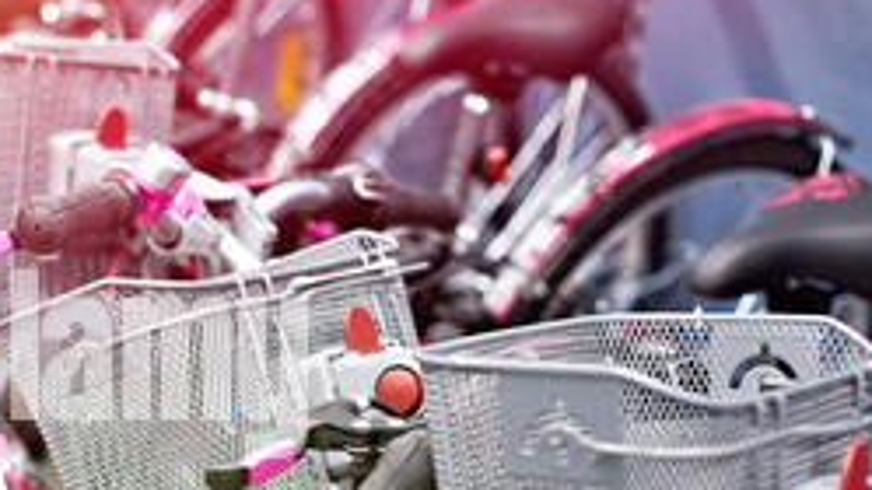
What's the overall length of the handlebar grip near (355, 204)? 0.14 metres
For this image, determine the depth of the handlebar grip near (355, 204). 1.62 metres
